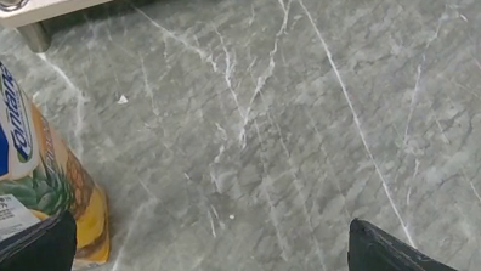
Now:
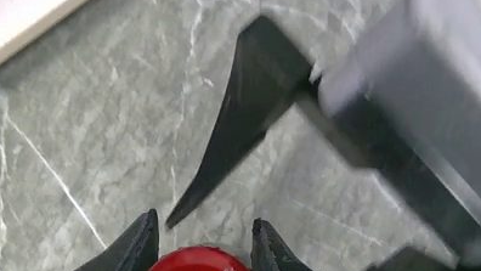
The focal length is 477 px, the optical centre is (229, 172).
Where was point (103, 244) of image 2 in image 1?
[349, 101]
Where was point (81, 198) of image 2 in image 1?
[340, 64]
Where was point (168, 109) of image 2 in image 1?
[425, 26]
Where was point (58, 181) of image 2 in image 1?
[324, 47]
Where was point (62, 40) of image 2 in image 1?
out of view
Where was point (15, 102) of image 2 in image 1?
out of view
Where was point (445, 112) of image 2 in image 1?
out of view
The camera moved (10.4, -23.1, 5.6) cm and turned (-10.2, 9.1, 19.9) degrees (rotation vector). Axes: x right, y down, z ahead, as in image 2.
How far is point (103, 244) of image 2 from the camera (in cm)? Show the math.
In image 1: (349, 101)
Lens distortion: small
Corrected for the turn = (349, 101) rotated by (10.2, -9.1, -19.9) degrees = (229, -10)
Disparity in y = -10 - 244 = -254 px
Pixels from centre = -10 - 172 = -182 px
Depth = (focal length * move down - pixels from centre * move ahead) / disparity = (477 * (-23.1) - (-182) * 5.6) / (-254) = (-11018.7 - (-1019.2)) / (-254) = -9999.5 / (-254) = 39.4 cm
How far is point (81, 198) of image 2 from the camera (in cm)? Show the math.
In image 1: (340, 64)
Lens distortion: small
Corrected for the turn = (340, 64) rotated by (10.2, -9.1, -19.9) degrees = (208, -46)
Disparity in y = -46 - 198 = -244 px
Pixels from centre = -46 - 172 = -218 px
Depth = (focal length * move down - pixels from centre * move ahead) / disparity = (477 * (-23.1) - (-218) * 5.6) / (-244) = (-11018.7 - (-1220.8)) / (-244) = -9797.9 / (-244) = 40.2 cm
